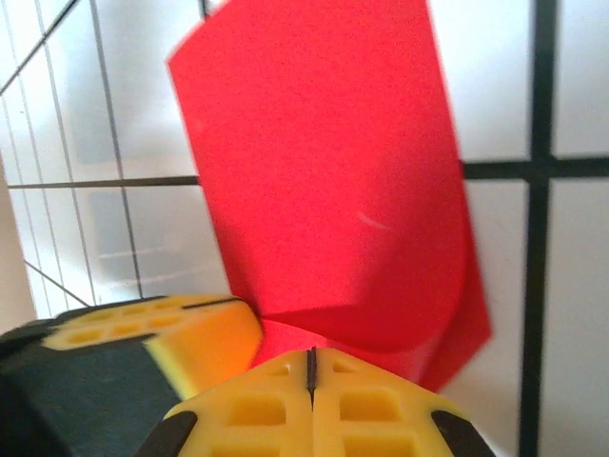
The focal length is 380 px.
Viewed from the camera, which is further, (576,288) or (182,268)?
(182,268)

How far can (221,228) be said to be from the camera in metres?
0.142

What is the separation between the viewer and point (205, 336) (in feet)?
0.378

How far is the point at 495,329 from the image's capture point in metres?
0.077

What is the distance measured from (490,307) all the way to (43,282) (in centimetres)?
50.1

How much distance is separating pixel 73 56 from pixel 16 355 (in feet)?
0.622

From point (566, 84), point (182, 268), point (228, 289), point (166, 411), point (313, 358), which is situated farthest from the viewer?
point (182, 268)

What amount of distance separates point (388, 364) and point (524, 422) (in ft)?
0.106

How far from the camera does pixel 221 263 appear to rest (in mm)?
148

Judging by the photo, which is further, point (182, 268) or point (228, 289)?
point (182, 268)

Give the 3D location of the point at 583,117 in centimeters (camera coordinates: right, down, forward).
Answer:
(4.6, -1.9, 6.1)

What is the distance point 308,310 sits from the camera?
117 mm

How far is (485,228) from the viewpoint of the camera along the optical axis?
0.075m

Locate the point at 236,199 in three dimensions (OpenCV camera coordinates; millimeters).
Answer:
(-24, -12, 131)

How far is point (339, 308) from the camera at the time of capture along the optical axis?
0.108m

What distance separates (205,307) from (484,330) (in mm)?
90

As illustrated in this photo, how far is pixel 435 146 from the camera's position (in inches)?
3.10

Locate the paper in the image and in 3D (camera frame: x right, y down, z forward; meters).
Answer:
(323, 190), at (0.005, -0.011, 0.103)
